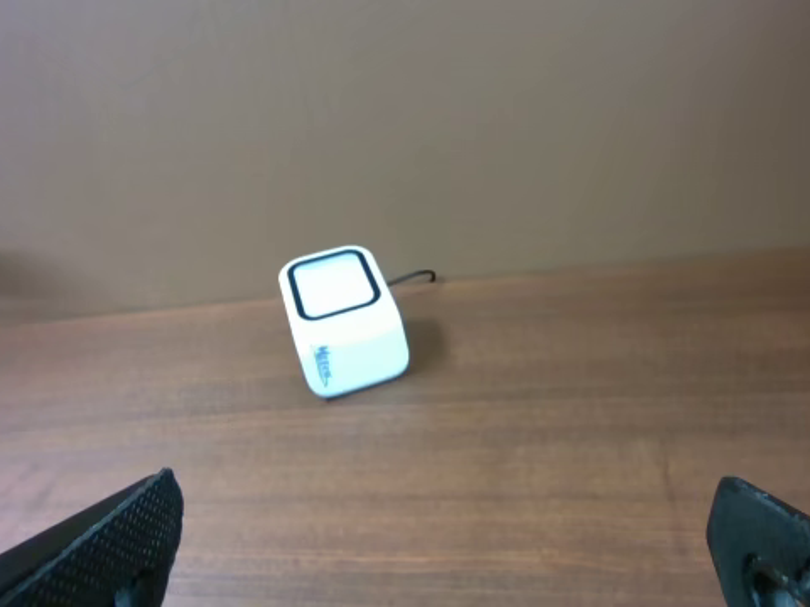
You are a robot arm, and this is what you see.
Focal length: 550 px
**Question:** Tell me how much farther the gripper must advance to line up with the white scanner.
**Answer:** 340 mm forward.

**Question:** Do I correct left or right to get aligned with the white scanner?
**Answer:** Left, as far as I can tell.

